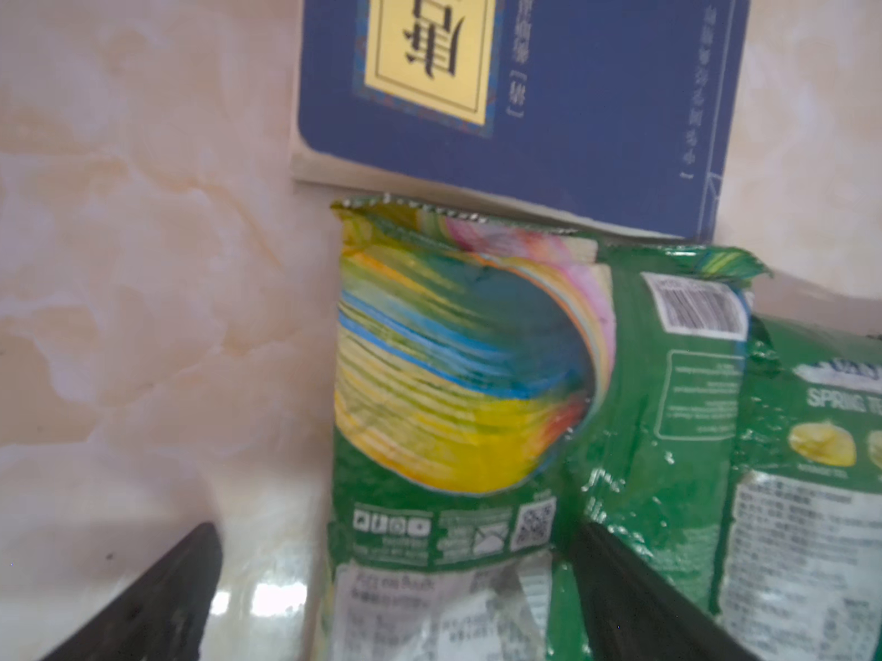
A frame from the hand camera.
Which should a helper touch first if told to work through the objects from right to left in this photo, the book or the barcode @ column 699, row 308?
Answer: the barcode
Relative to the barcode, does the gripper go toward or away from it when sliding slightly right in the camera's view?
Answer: toward
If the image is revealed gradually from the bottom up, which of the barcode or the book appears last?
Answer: the book
